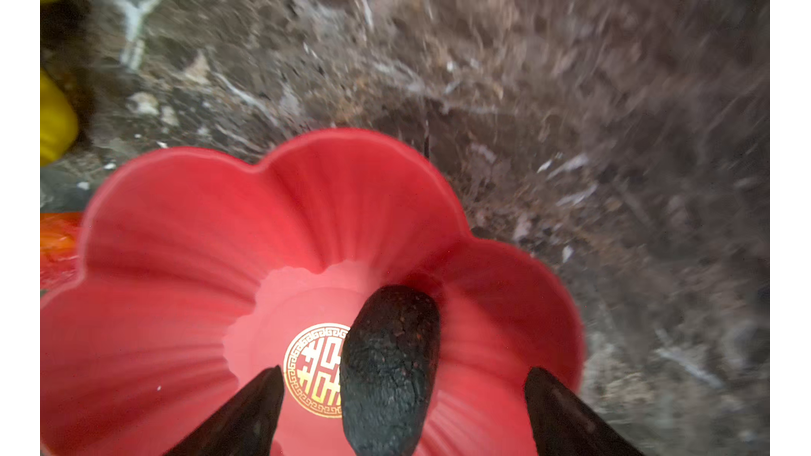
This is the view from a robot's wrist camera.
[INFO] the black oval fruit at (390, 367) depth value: 106 millimeters
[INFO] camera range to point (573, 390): 106 millimeters
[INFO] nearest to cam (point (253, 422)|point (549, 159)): point (253, 422)
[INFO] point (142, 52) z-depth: 141 millimeters
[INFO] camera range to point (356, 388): 109 millimeters
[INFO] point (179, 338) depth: 141 millimeters
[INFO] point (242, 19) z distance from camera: 138 millimeters
